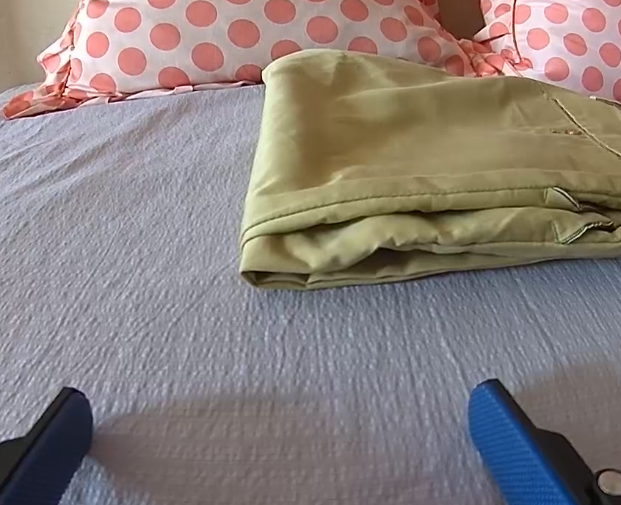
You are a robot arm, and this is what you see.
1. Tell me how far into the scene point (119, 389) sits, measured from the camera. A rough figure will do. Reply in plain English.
Close to 5 inches.
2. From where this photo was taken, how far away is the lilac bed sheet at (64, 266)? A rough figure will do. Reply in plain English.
6 inches from the camera.
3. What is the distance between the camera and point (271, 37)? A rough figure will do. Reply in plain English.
Around 15 inches.
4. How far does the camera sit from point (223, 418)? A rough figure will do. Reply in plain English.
Its depth is about 4 inches.
